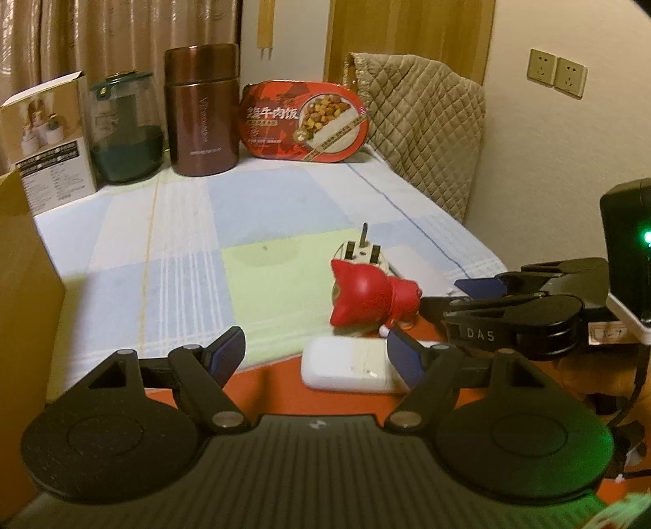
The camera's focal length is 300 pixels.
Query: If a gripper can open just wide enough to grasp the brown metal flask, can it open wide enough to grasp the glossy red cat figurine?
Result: Yes
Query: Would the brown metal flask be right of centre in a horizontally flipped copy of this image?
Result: Yes
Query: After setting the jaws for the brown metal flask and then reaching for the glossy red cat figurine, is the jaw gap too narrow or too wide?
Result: Too wide
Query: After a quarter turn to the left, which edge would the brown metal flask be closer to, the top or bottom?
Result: Bottom
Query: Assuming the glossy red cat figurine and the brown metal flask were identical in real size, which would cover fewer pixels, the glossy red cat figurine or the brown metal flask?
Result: The brown metal flask
